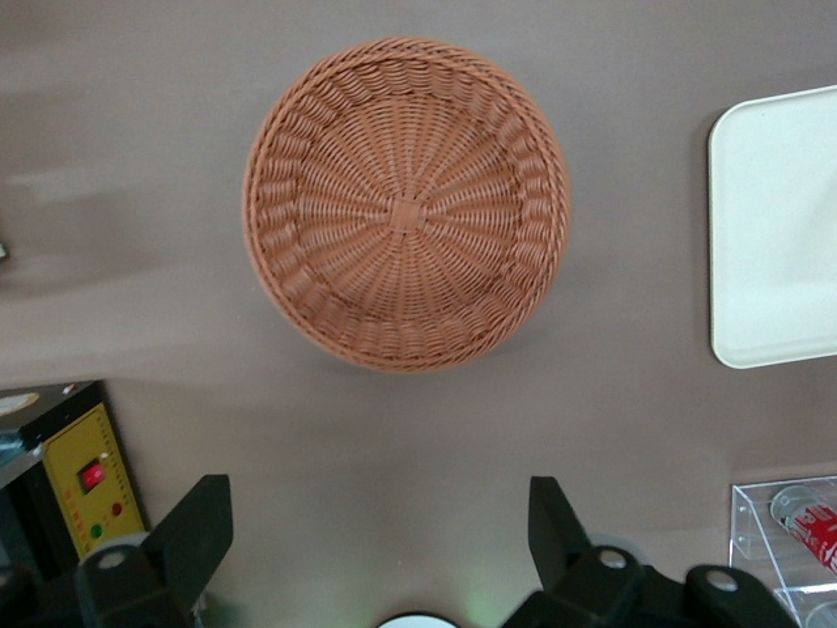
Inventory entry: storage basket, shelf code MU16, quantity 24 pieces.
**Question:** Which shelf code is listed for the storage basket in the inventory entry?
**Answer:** The listed shelf code is MU16.

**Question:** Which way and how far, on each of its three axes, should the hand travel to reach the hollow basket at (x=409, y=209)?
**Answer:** 0.2 centimetres to the right / 10.3 centimetres up / 35.1 centimetres forward

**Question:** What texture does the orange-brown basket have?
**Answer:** It has a woven wicker texture with strands radiating from the centre.

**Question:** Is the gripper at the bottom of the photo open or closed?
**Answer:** Open

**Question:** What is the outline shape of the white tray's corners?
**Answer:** Rounded

